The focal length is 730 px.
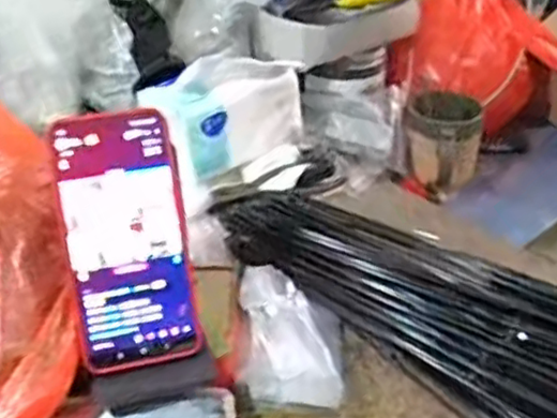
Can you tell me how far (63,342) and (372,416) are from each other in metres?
0.218

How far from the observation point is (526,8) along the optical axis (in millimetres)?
893

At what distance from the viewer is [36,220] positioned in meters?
0.477

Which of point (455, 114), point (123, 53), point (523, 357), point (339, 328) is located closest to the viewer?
point (523, 357)

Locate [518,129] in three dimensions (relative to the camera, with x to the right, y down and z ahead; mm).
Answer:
(330, -110, 996)

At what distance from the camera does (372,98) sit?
818 millimetres

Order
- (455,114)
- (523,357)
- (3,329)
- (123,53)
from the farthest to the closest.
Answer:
(455,114), (123,53), (523,357), (3,329)

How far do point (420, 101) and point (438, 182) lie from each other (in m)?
0.093

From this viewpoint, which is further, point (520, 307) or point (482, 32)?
point (482, 32)

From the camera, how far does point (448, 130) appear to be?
31.01 inches

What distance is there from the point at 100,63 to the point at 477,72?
1.434 ft

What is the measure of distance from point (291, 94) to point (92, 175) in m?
0.336

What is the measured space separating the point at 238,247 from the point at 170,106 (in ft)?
0.532

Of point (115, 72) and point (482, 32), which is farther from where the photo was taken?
point (482, 32)

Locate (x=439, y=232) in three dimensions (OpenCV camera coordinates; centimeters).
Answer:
(15.7, 2.2, 70.7)

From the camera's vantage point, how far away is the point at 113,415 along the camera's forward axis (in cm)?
47.1

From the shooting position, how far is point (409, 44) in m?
0.881

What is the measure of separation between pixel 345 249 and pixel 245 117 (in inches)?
7.00

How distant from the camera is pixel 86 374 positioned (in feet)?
1.528

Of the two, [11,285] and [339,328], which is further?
[339,328]

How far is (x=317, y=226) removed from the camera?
2.163 ft

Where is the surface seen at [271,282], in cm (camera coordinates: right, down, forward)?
(-0.5, 5.5, 55.0)

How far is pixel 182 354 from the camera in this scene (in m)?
0.483
